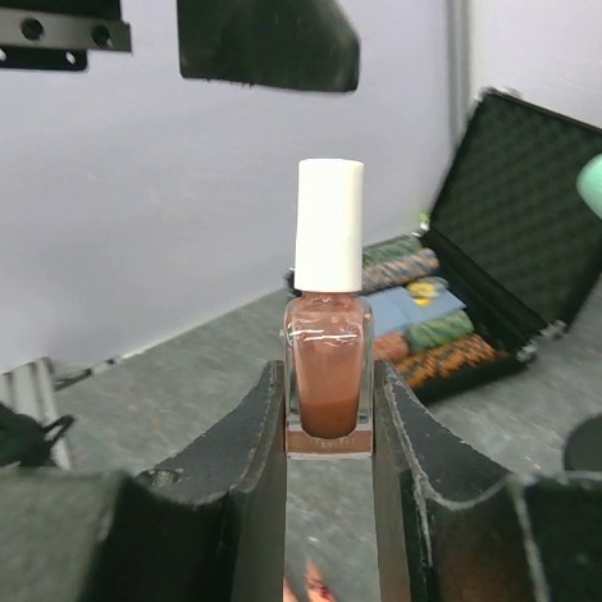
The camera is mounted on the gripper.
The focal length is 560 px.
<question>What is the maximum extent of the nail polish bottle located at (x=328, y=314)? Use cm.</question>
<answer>6.6</answer>
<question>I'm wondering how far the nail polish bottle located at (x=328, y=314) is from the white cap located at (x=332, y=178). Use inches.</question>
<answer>1.2</answer>
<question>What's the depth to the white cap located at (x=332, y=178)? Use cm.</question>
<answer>12.6</answer>
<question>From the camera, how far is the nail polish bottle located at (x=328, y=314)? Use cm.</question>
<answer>12.4</answer>
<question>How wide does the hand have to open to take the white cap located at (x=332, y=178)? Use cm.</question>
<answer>1.5</answer>
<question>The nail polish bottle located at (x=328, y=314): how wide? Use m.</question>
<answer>0.019</answer>
